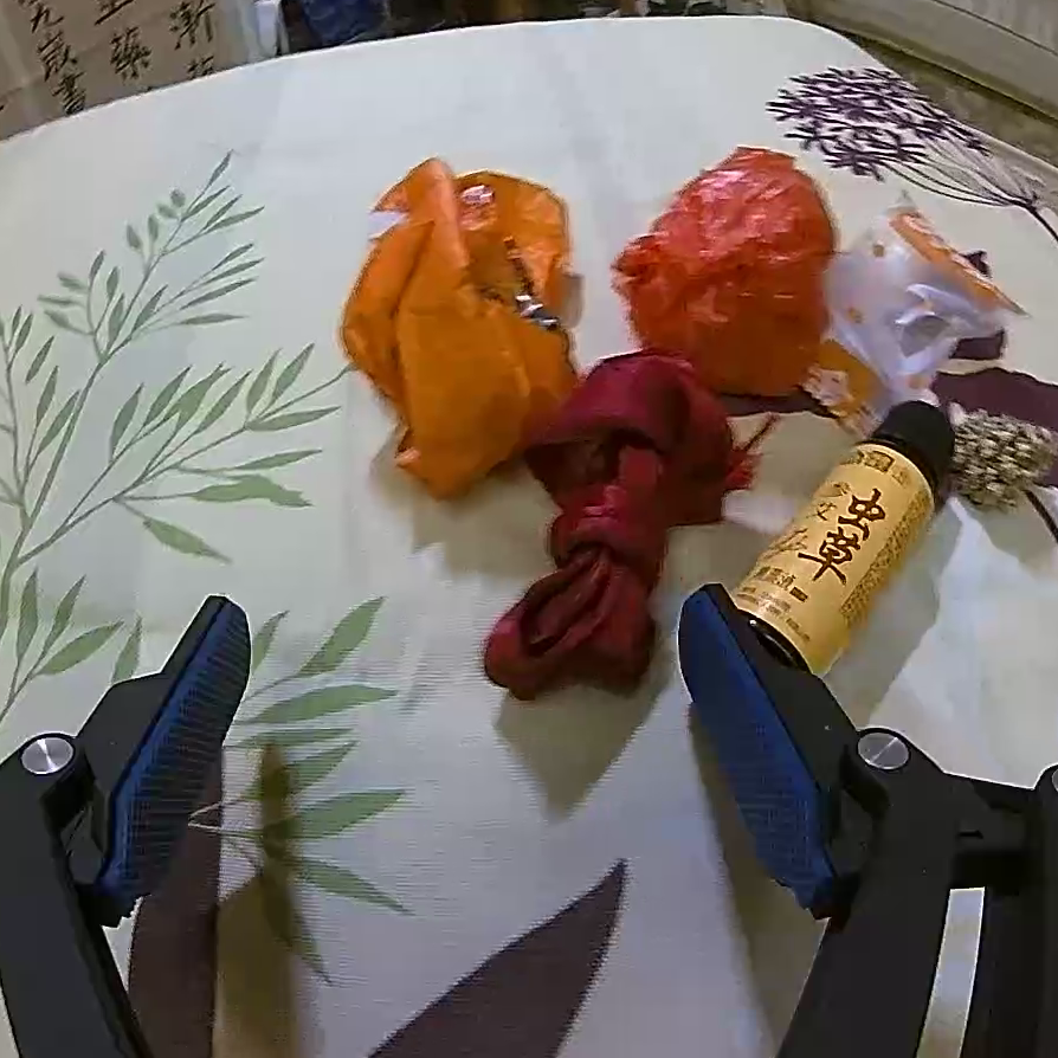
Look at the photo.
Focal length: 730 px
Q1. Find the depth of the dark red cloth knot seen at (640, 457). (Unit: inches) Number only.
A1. 5.2

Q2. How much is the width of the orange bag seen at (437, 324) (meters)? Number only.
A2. 0.042

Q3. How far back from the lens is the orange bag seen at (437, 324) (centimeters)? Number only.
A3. 13.9

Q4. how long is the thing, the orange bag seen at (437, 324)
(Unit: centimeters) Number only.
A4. 6.7

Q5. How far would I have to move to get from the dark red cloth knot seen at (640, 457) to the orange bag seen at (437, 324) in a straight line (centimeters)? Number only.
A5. 4.6

